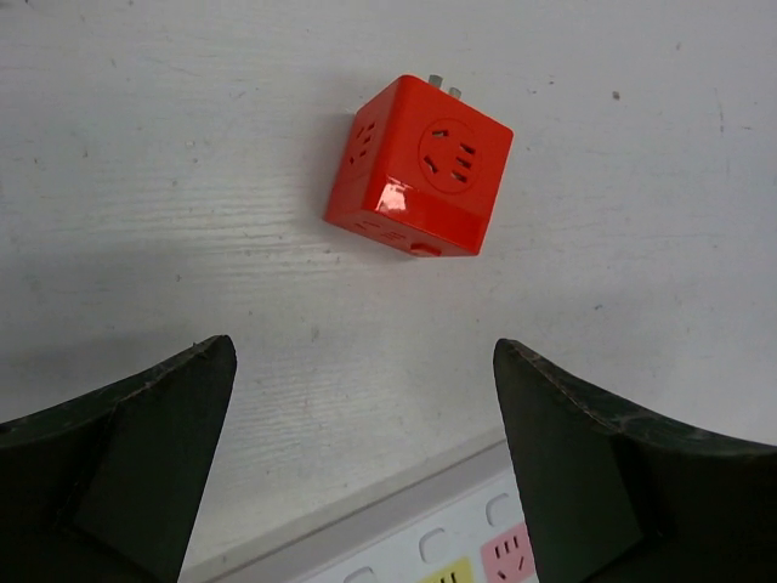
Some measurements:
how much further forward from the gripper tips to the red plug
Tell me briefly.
Something like 3.4 in.
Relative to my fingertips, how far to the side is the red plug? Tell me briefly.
Roughly 0.9 in right for the red plug.
